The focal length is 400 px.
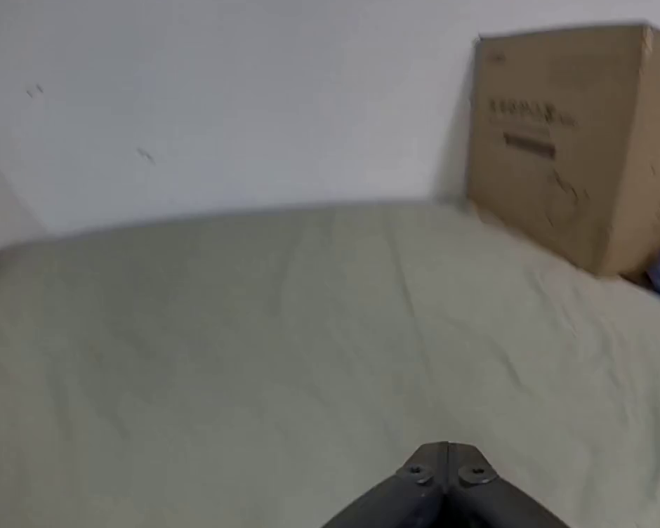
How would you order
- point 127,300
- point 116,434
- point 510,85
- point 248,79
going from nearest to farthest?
point 116,434 → point 127,300 → point 510,85 → point 248,79

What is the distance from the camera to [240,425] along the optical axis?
384mm

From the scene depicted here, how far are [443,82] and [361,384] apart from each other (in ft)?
3.099

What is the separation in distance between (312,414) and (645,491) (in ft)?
1.105

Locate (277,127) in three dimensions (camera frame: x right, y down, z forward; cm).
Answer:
(-15.1, -35.7, 103.0)

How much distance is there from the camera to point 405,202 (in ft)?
3.623

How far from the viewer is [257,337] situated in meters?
0.527

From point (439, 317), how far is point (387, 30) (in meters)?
0.826

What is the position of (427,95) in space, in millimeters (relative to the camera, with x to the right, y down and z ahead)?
(258, -488, 1055)

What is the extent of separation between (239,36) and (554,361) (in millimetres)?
1004

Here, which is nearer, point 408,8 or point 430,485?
point 430,485

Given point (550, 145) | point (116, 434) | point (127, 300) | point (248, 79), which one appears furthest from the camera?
point (248, 79)

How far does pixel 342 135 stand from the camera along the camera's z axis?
1.067m

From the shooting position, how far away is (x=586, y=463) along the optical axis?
285 millimetres

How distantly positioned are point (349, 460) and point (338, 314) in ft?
0.836

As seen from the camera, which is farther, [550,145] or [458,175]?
[458,175]

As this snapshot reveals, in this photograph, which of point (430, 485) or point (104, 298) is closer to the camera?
point (430, 485)

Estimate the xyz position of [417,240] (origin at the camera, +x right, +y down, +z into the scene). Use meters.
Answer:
(0.182, -0.050, 0.821)

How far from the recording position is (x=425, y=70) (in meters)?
1.026

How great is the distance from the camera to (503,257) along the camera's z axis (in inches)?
28.78

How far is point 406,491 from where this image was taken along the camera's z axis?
0.265 feet

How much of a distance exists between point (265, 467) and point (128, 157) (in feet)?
3.066

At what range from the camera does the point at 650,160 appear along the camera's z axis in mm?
548
